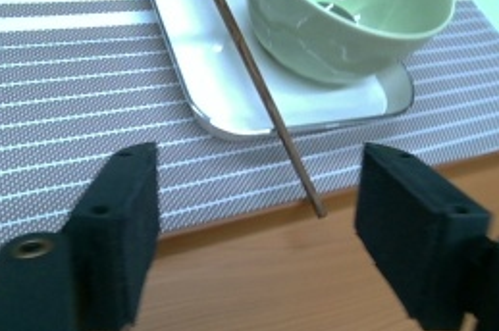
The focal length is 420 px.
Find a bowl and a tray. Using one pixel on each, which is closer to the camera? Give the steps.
Bowl: at (351, 2), depth ≈ 28.6 cm
Tray: at (320, 106), depth ≈ 25.3 cm
Compare the depths: 25.3 < 28.6
Closer to the camera: tray
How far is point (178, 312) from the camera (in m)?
0.171
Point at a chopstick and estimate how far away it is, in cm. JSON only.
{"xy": [268, 102], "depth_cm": 21.7}
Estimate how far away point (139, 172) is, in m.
0.093
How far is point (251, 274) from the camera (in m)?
0.188
